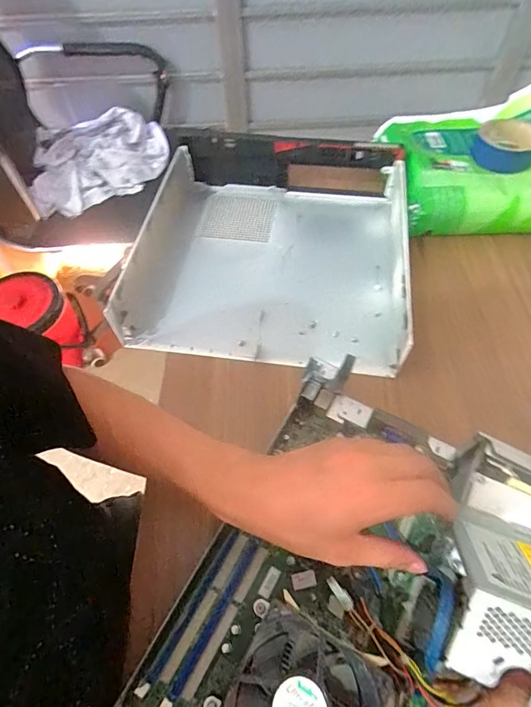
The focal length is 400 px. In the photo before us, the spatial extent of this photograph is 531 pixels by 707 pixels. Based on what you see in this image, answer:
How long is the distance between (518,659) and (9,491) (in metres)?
0.368

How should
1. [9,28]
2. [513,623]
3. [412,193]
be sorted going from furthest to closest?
[9,28]
[412,193]
[513,623]

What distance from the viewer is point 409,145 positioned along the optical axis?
0.581m

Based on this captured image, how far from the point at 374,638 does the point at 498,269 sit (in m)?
0.461

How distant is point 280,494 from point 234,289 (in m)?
0.323

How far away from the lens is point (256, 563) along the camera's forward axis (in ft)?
1.176

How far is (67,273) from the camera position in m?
1.461

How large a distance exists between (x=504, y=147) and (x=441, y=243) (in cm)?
17.7

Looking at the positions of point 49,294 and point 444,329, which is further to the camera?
point 49,294

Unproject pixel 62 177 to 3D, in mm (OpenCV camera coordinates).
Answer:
(-477, -414, 950)

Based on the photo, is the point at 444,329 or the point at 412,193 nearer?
the point at 444,329

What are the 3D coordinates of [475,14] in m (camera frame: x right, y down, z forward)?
(0.564, -0.913, 1.088)

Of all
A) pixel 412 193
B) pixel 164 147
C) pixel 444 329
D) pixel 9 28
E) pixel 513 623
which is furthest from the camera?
pixel 164 147

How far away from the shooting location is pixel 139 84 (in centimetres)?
108.0

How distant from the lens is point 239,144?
0.599 metres

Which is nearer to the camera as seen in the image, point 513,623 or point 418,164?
point 513,623

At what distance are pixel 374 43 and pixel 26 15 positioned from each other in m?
0.877

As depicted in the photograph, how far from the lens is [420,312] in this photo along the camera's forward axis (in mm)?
493

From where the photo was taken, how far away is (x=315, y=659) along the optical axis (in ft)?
0.915

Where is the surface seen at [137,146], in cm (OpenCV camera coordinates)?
(-33.3, -53.9, 105.3)

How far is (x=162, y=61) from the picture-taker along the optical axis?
1035mm

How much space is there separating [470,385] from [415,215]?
0.792ft

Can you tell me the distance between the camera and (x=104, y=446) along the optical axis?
1.084 ft
